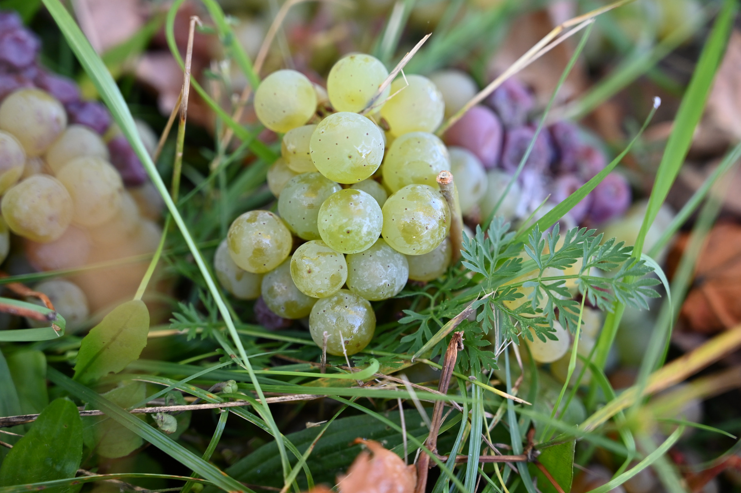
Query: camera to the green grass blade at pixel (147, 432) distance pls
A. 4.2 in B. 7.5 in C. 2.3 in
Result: A
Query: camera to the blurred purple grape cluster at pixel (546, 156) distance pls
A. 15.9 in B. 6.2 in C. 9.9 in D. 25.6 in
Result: B
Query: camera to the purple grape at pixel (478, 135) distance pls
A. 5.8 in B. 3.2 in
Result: A
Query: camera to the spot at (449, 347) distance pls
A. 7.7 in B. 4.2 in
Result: B
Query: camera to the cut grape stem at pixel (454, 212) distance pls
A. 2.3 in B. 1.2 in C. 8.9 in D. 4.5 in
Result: D
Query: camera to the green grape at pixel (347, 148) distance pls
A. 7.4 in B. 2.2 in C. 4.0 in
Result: C
